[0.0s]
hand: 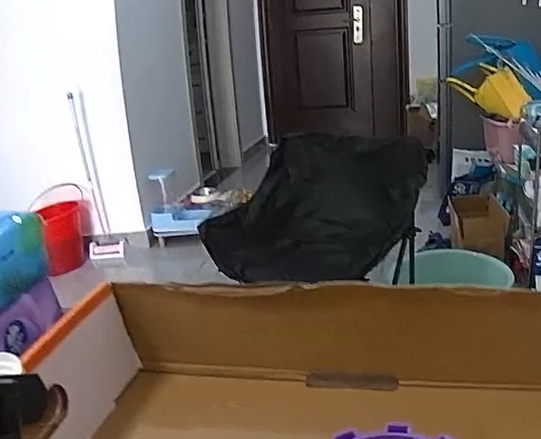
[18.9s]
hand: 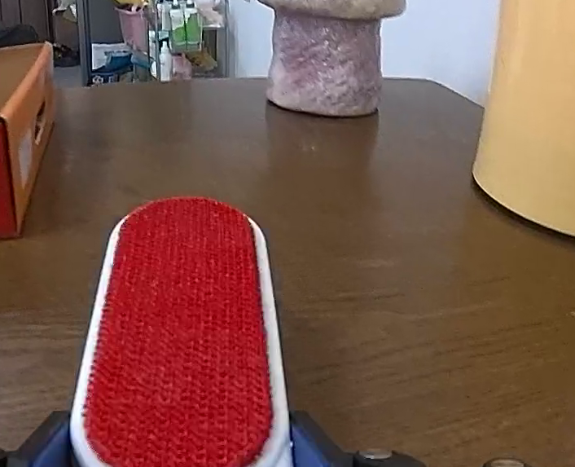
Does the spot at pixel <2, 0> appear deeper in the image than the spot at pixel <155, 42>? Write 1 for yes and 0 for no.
1
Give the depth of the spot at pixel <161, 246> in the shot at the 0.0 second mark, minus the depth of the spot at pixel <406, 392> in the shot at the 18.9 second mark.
253 centimetres.
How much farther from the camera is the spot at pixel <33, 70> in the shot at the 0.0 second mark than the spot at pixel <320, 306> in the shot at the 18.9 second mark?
231 centimetres.
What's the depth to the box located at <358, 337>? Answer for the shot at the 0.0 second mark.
Approximately 33 centimetres.
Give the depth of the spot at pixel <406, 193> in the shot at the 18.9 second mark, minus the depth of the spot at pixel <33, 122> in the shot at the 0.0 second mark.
-229 centimetres.
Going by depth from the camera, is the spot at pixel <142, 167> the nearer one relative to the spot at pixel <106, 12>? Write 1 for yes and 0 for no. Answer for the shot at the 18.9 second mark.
1
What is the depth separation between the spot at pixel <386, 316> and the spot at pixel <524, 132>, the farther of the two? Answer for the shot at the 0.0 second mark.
Approximately 149 centimetres.
